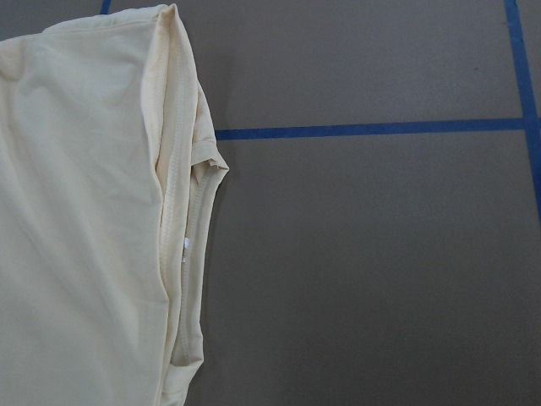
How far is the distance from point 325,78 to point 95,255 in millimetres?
245

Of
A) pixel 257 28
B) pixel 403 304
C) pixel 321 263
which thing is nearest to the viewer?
pixel 403 304

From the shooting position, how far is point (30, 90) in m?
0.391

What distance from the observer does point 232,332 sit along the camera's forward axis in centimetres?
28.3

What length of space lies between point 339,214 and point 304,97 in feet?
0.360

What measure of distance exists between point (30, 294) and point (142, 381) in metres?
0.123

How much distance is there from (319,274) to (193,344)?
0.345 ft

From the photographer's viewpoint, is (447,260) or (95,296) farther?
(95,296)

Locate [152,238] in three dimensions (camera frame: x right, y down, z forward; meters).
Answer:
(-0.095, 0.030, 0.311)

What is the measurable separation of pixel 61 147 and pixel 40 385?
0.202 meters

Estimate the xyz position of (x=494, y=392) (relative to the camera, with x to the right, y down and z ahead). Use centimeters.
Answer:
(13.8, 11.7, 24.0)

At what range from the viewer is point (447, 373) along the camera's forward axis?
0.248 metres

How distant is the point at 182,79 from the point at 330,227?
0.191 metres

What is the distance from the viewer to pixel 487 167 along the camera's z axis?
0.944 ft

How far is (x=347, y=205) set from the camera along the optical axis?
0.298 meters

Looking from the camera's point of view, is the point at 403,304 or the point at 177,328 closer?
the point at 403,304

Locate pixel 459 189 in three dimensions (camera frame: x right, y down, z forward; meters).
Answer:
(0.138, -0.009, 0.286)

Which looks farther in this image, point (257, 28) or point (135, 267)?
point (257, 28)

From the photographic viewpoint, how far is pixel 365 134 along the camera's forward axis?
1.034ft

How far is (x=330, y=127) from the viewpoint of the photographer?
0.323 m

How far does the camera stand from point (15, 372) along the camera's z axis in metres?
0.300

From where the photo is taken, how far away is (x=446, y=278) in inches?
10.52

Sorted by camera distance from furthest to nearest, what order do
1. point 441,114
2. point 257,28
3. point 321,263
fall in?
1. point 257,28
2. point 441,114
3. point 321,263
